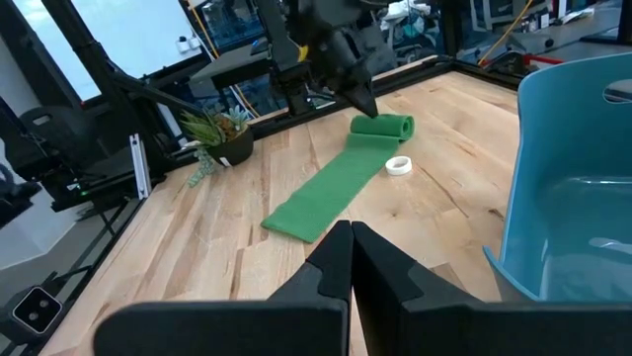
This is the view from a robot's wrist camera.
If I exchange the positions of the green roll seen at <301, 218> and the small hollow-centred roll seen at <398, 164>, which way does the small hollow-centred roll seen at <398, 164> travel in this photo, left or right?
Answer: left
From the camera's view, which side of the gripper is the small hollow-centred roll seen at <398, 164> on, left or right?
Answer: right
